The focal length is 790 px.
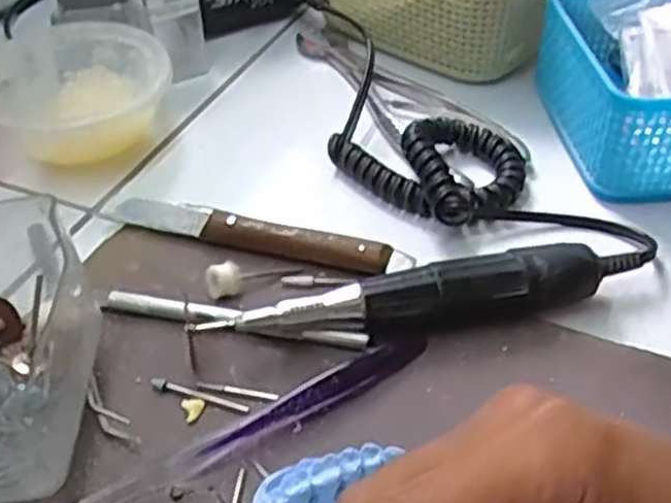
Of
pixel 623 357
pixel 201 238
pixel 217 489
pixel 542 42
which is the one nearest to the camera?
pixel 217 489

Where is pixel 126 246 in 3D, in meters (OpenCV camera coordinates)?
(-0.099, -0.002, 0.385)

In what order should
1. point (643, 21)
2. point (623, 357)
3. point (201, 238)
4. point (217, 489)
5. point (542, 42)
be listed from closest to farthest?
1. point (217, 489)
2. point (623, 357)
3. point (201, 238)
4. point (643, 21)
5. point (542, 42)

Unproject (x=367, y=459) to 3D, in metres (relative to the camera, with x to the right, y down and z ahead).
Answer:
(0.011, 0.069, 0.266)

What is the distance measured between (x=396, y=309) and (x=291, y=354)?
4.8 centimetres

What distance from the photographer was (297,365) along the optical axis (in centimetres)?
32.9

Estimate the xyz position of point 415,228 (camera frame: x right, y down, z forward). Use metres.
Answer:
(0.041, -0.012, 0.398)

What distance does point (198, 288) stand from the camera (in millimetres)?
366

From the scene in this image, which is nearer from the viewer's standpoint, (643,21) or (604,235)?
(604,235)

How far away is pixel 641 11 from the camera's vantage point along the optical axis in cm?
42.3

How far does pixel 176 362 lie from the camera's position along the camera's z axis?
0.331 meters

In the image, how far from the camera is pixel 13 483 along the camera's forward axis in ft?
0.897

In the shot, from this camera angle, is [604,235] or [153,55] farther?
[153,55]

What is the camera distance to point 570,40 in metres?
0.415

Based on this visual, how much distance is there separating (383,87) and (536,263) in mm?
191

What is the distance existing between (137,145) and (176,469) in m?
0.209

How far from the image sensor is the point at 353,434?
12.02 inches

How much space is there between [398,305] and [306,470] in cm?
8.8

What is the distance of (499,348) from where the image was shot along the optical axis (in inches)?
13.01

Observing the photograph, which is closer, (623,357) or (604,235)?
(623,357)

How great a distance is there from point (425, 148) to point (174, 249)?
0.131 metres

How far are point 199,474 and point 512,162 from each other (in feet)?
0.731

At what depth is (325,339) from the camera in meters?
0.335
